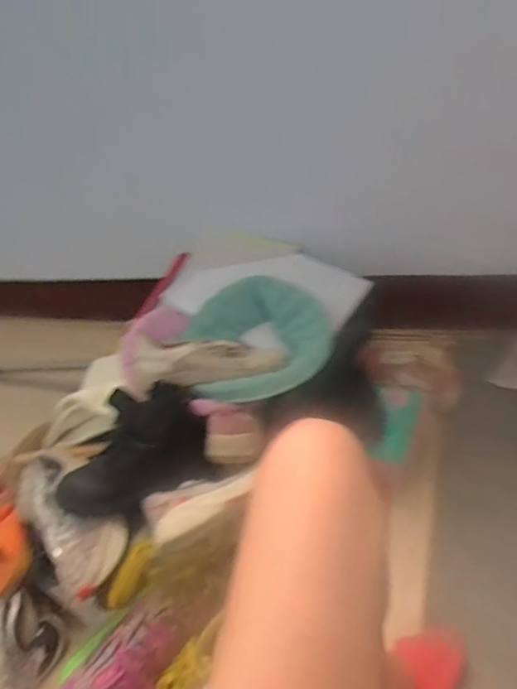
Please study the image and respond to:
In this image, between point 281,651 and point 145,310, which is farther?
point 145,310

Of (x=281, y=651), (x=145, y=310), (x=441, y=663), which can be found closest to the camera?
(x=281, y=651)

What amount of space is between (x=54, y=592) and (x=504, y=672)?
77.3 centimetres

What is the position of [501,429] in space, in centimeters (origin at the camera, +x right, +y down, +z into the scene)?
(47.8, 16.7, 101.9)

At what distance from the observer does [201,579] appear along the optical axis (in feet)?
2.832

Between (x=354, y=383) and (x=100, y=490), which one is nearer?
(x=100, y=490)

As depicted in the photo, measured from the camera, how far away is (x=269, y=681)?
1.428 feet

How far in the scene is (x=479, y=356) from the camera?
1.143 metres

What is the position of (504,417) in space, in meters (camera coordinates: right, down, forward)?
(0.490, 0.146, 1.030)

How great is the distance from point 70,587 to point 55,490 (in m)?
0.160

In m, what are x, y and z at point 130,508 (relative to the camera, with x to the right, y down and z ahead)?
(-0.220, 0.283, 0.892)

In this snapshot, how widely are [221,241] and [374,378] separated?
0.464 meters

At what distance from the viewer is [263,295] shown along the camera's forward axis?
104.7 centimetres

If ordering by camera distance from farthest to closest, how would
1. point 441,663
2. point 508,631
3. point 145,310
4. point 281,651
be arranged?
point 145,310, point 508,631, point 441,663, point 281,651

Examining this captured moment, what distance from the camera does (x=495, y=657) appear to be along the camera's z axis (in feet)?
2.641

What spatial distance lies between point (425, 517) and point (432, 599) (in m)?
0.138

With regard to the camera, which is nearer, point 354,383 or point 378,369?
point 354,383

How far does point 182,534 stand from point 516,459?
63.6 cm

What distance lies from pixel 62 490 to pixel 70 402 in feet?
0.530

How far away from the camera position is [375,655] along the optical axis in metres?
0.471

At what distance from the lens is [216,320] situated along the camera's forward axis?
1039 millimetres

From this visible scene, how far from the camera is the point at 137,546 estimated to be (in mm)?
855

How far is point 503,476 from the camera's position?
38.32 inches
